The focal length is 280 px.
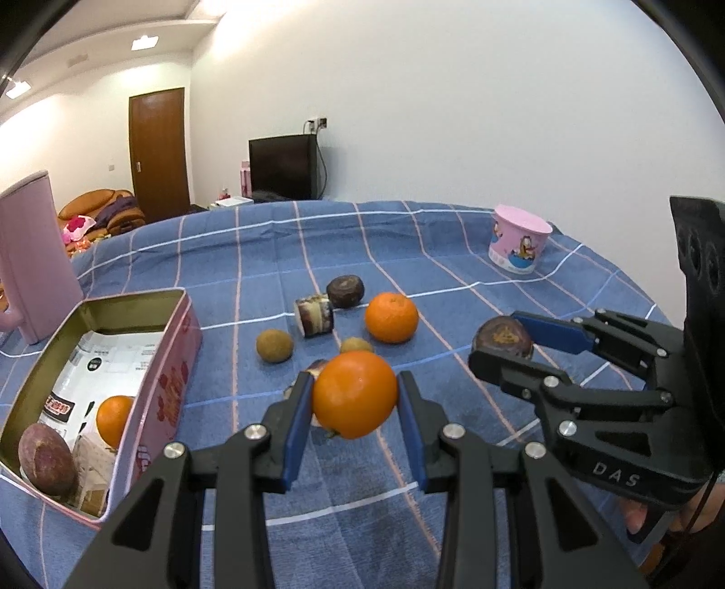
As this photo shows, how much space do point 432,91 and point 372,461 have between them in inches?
52.70

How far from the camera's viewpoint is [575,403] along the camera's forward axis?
77mm

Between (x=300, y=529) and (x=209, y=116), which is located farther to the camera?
(x=209, y=116)

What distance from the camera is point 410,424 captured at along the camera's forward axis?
8.7 cm

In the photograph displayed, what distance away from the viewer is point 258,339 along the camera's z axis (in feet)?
0.666

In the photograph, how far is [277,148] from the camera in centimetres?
154.8

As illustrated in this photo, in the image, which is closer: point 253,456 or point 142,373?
point 253,456

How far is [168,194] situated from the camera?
3219 mm

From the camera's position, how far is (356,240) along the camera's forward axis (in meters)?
0.389

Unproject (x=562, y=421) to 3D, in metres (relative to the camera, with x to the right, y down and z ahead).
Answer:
(0.077, 0.041, 0.075)

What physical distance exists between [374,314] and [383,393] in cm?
12.4

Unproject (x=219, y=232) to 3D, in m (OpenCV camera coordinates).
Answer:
(-0.190, -0.108, 0.346)

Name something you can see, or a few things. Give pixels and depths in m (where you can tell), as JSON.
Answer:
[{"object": "purple fruit", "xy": [45, 458]}, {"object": "blue checked cloth", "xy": [272, 254], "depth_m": 0.355}, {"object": "orange", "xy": [355, 393], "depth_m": 0.102}, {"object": "open pink tin", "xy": [175, 385], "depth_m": 0.159}]

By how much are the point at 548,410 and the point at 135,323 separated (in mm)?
326

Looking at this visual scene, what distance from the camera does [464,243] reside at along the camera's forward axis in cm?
43.1

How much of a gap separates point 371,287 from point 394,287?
27 millimetres

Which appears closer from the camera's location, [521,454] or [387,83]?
[521,454]

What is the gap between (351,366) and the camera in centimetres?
11.0
